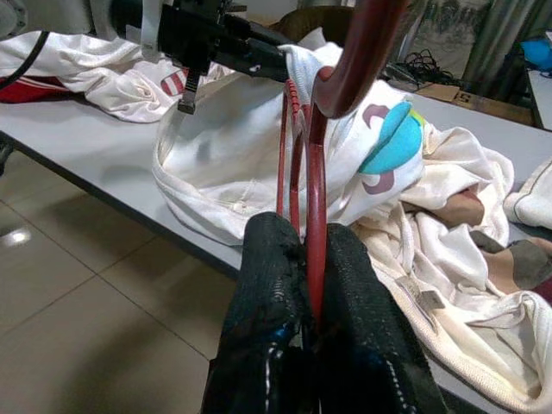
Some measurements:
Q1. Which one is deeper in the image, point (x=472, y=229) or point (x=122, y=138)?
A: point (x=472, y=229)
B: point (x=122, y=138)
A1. B

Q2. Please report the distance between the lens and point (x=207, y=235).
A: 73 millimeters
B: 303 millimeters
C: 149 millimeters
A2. B

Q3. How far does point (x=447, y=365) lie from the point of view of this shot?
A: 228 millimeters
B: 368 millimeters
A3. A

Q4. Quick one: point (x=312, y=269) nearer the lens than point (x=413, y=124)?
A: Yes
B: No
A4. A

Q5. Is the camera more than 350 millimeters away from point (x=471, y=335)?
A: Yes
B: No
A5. B

